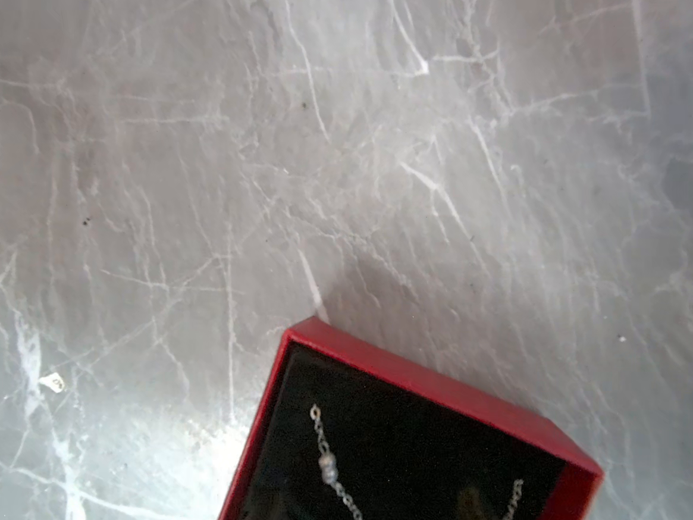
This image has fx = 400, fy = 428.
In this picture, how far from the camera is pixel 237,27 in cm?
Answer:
approximately 13.3 centimeters
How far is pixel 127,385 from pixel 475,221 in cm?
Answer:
approximately 12.2 centimeters
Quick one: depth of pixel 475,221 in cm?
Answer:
approximately 12.4 centimeters
